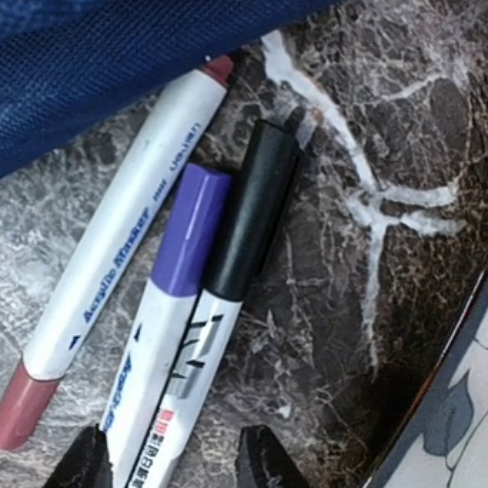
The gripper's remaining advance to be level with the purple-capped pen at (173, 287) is 3.2 cm.
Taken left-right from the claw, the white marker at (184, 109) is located 0.2 cm right.
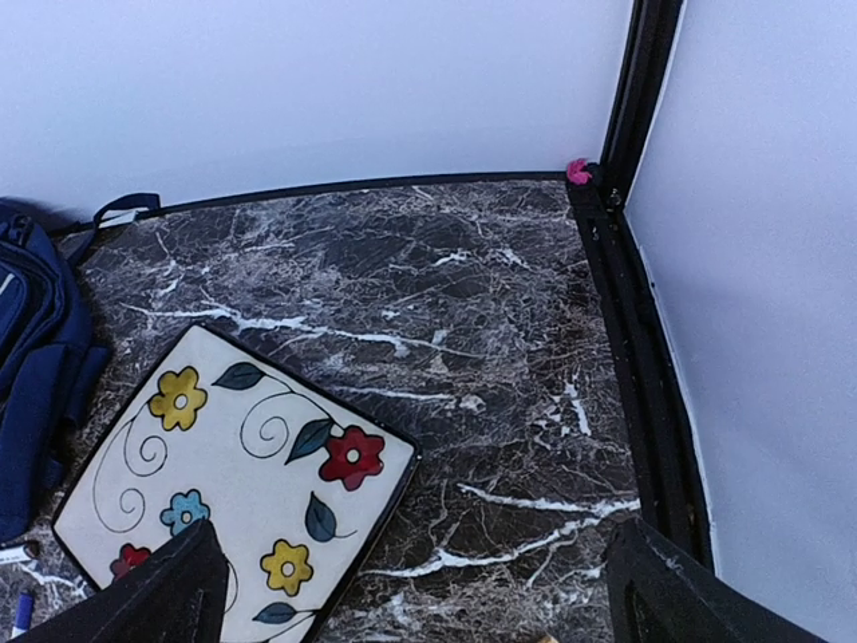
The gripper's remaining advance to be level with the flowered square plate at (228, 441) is 16.2 cm.
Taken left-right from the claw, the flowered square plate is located 12.9 cm left.
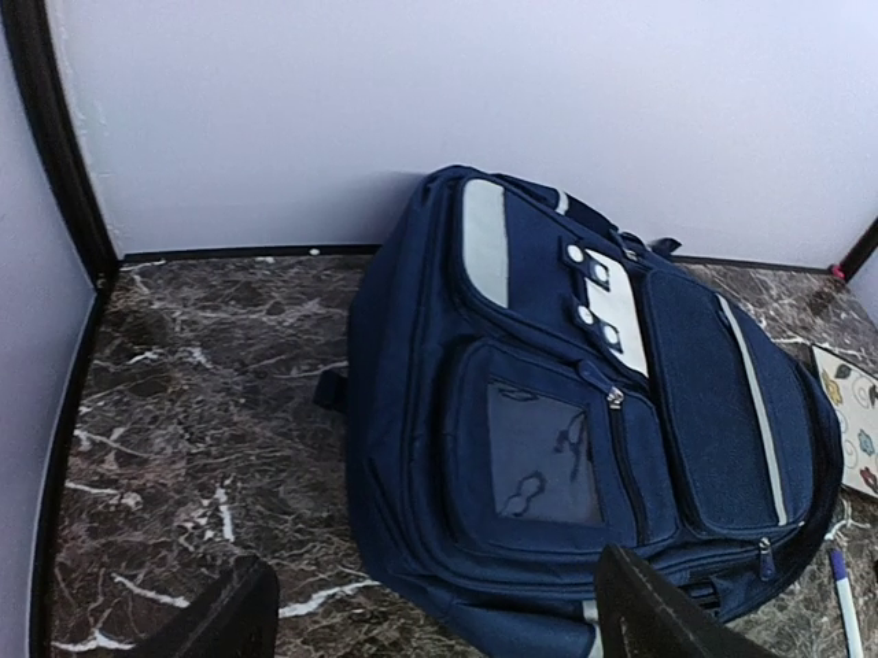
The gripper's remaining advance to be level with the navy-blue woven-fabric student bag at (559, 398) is 17.9 cm.
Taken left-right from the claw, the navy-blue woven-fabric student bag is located 7.8 cm right.
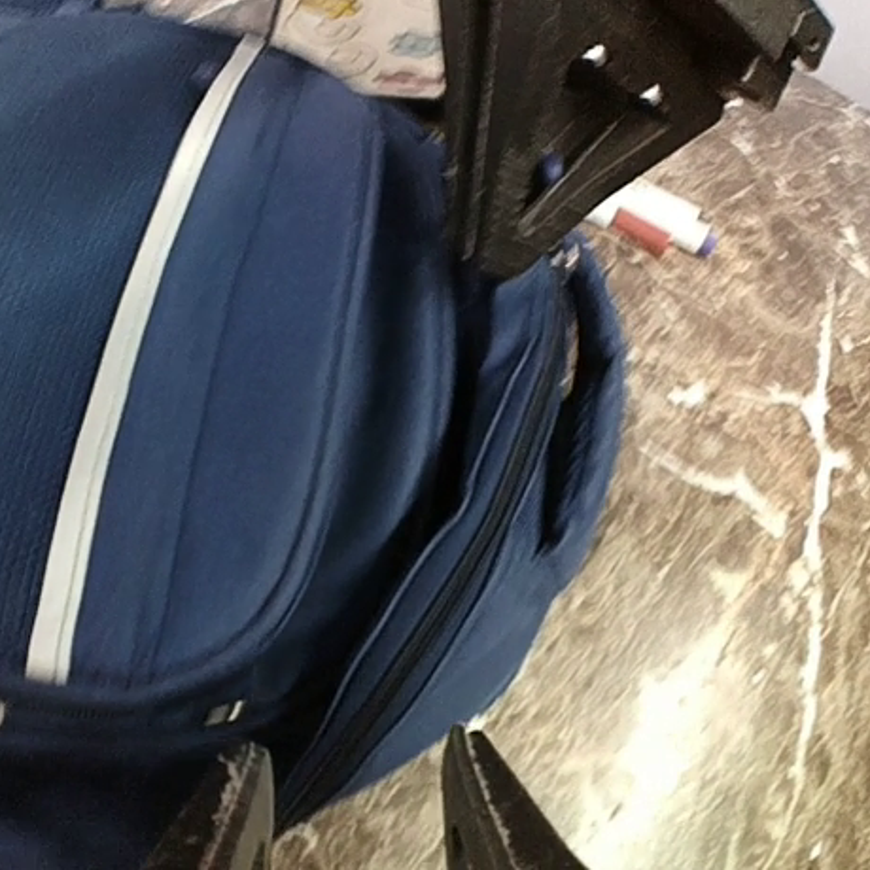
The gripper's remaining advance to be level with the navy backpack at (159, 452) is 6.5 cm.
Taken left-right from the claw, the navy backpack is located 4.4 cm left.
